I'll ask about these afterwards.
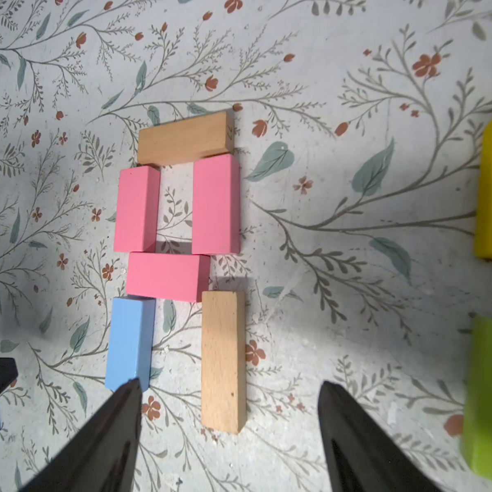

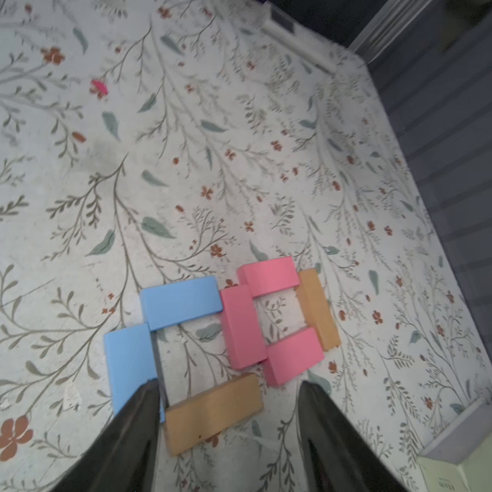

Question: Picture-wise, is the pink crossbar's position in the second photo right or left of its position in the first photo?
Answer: Right.

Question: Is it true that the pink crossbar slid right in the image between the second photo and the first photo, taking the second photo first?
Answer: No.

